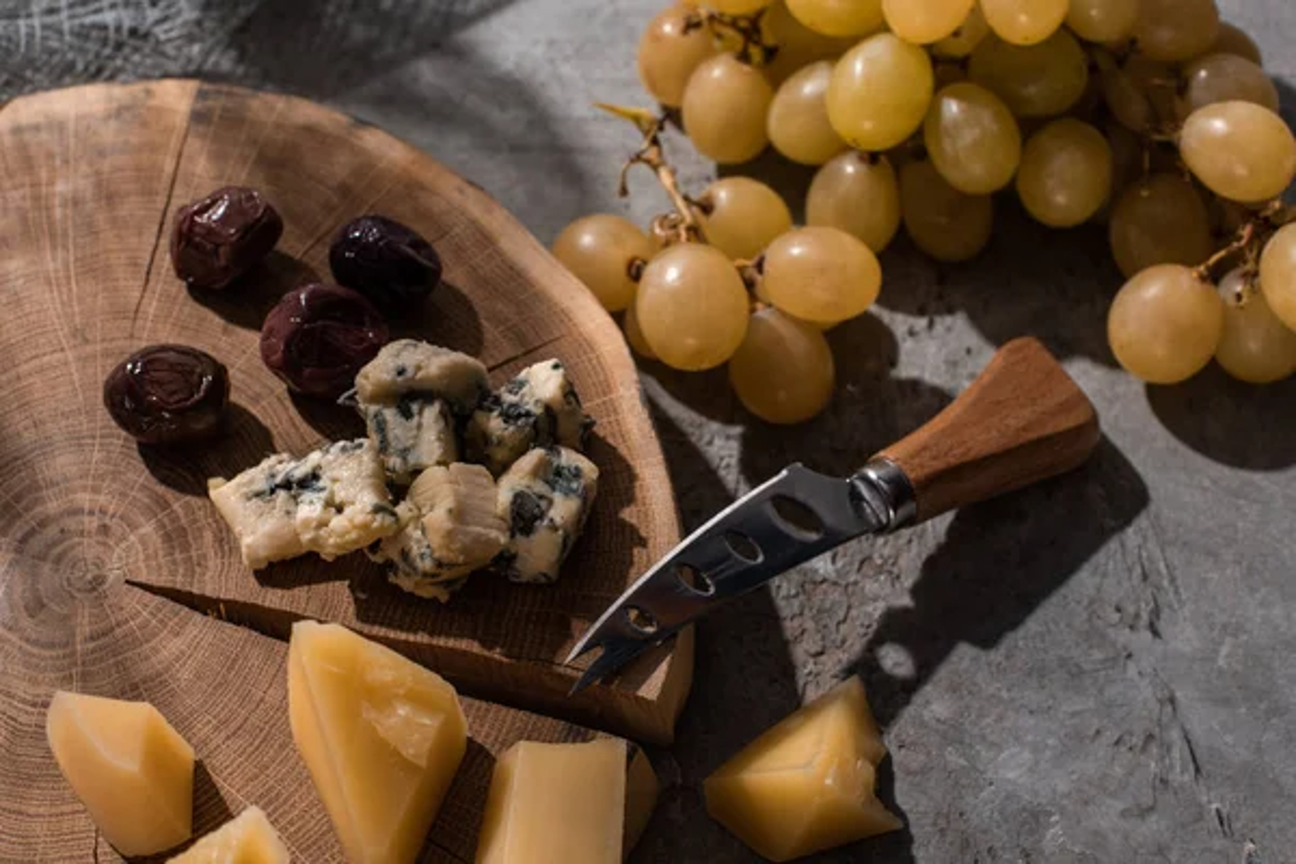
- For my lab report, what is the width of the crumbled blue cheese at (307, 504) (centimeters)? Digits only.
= 1.9
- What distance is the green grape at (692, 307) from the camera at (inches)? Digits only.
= 18.4
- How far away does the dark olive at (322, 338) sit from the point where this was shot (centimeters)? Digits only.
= 44.1
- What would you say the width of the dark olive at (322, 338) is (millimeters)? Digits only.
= 23
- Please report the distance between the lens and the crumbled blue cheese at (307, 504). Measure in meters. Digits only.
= 0.421
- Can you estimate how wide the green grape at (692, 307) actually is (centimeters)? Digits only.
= 2.5
